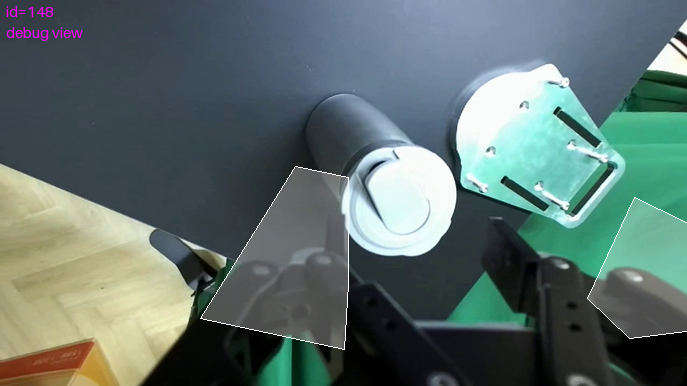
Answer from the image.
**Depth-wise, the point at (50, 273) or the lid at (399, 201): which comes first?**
the lid at (399, 201)

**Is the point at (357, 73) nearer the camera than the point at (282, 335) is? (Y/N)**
N

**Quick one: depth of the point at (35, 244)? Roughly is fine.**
1.21 m

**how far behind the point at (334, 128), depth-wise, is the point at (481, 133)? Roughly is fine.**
0.13 m

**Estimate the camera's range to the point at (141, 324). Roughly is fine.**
1.38 m

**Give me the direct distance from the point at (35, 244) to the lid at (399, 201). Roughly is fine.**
1.37 m

